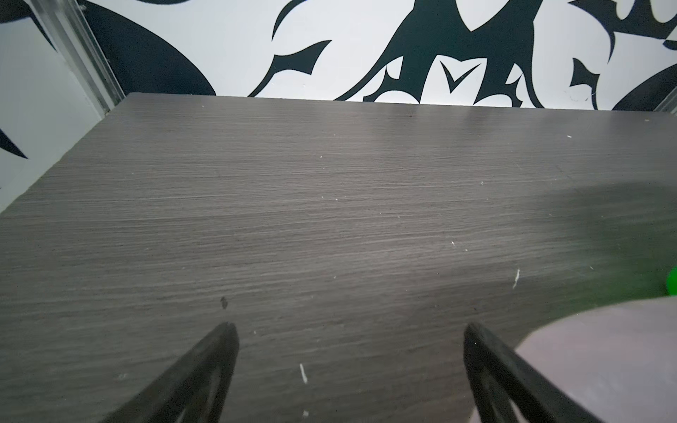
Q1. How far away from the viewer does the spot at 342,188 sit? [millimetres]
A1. About 265 millimetres from the camera.

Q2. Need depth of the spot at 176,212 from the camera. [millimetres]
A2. Looks like 219 millimetres.

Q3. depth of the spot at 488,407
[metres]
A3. Around 0.082 metres.

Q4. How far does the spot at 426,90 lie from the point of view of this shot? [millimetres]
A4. It's roughly 472 millimetres from the lens.

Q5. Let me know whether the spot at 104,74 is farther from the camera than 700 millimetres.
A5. no

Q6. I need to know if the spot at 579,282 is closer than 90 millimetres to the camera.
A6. no

